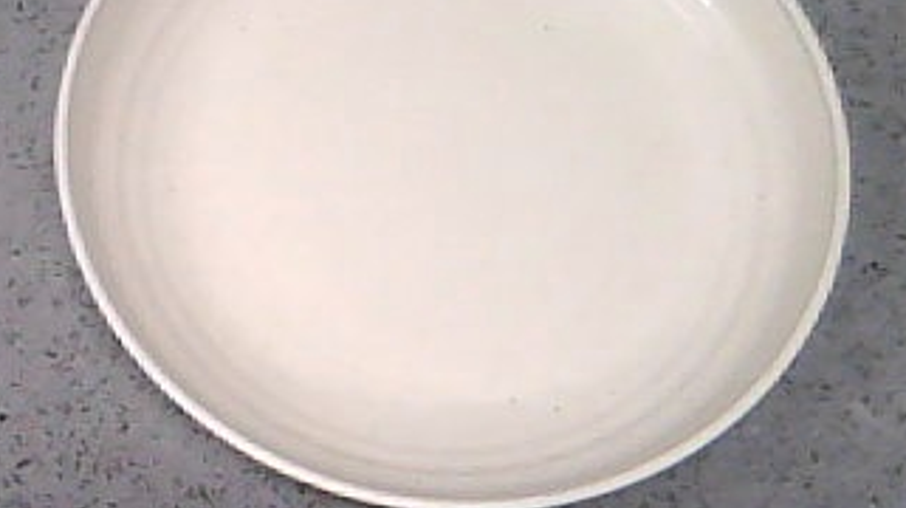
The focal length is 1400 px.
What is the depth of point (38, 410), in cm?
34.9
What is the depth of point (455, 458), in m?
0.33
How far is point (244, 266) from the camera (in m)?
0.35
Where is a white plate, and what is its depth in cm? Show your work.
Location: (453, 162)
Opposite edges: (62, 85), (840, 240)
Size in the image = √((840 - 62)² + (240 - 85)²) = 793 px
Actual size ≈ 19.3 cm
Depth = focal length · actual size / size in the image = 1400 · 19.3 / 793 = 34.1 cm
